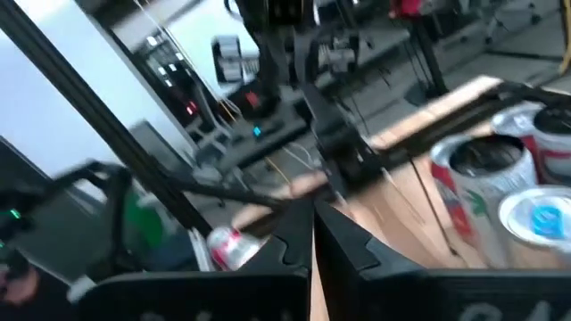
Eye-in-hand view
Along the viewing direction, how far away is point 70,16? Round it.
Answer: roughly 2.86 m
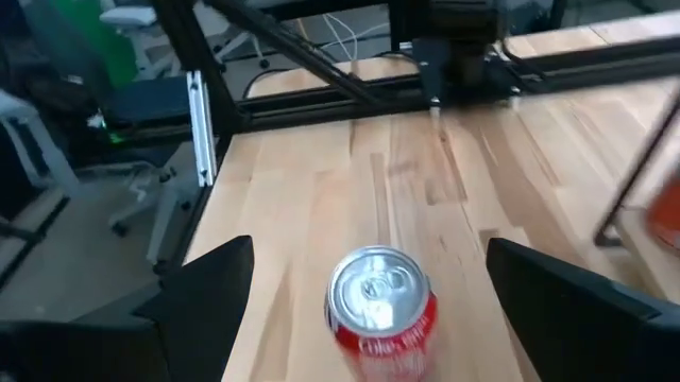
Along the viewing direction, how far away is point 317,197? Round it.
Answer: roughly 0.42 m
